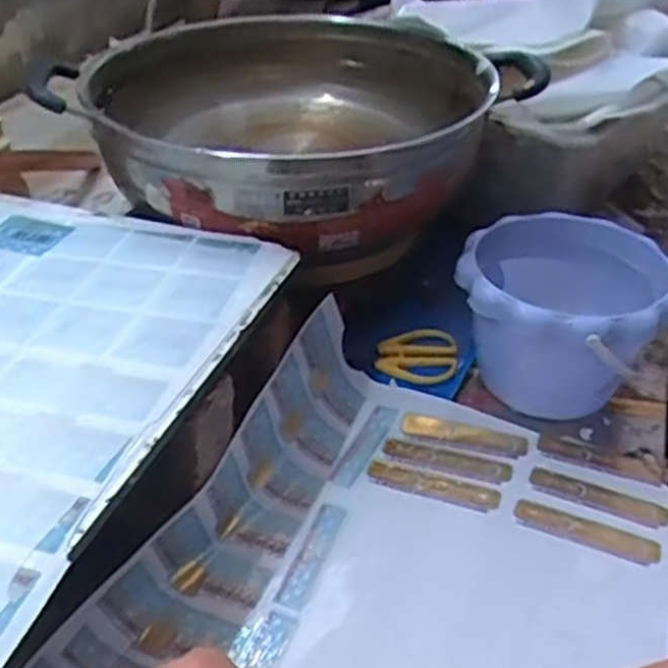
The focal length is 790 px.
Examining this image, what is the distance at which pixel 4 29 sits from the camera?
42.48 inches

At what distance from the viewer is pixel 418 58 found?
2.395ft

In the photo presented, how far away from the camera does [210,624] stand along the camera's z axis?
462 millimetres

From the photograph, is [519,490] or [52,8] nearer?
[519,490]

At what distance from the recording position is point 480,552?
1.674 ft

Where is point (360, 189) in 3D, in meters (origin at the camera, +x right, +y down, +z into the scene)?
(0.018, -0.098, 0.538)

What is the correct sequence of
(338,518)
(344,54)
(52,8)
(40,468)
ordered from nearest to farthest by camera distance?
1. (40,468)
2. (338,518)
3. (344,54)
4. (52,8)

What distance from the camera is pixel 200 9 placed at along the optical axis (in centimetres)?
118.8

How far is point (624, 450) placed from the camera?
0.587m

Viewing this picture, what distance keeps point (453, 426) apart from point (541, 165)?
0.961 ft

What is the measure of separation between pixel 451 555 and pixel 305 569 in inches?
3.72

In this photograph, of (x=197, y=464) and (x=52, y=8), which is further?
(x=52, y=8)

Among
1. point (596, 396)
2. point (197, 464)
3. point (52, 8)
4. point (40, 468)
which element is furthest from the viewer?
point (52, 8)

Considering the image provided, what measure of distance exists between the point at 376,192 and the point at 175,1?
803 millimetres

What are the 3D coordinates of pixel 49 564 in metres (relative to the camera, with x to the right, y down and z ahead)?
(-0.124, 0.101, 0.345)

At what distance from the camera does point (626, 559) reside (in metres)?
0.504

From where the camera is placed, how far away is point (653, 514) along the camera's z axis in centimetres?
53.4

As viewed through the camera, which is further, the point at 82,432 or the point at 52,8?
the point at 52,8

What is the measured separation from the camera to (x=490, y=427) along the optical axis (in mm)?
592

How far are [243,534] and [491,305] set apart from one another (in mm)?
225

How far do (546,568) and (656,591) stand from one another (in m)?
0.066

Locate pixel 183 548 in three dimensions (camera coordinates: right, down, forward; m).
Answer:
(-0.092, 0.131, 0.482)

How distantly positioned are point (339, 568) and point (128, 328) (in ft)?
0.652
